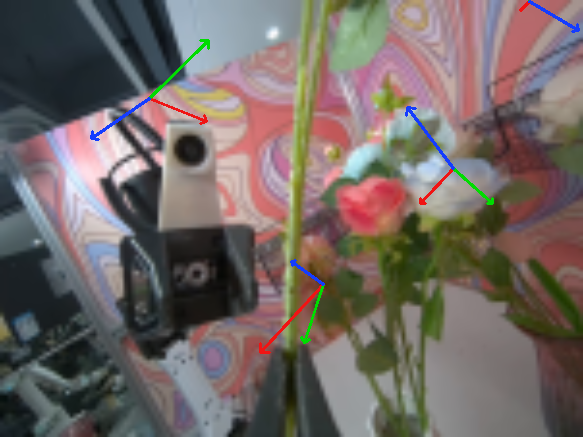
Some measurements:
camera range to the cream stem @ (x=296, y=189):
3.9 inches.
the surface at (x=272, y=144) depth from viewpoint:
33.3 inches.
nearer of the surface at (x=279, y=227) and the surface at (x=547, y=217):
The surface at (x=547, y=217).
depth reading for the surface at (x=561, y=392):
13.2 inches.
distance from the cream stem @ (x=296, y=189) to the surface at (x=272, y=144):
30.9 inches.
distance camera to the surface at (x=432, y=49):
24.4 inches.
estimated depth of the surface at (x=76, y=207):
27.5 inches.
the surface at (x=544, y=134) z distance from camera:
11.8 inches.
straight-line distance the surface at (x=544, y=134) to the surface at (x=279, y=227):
26.2 inches.
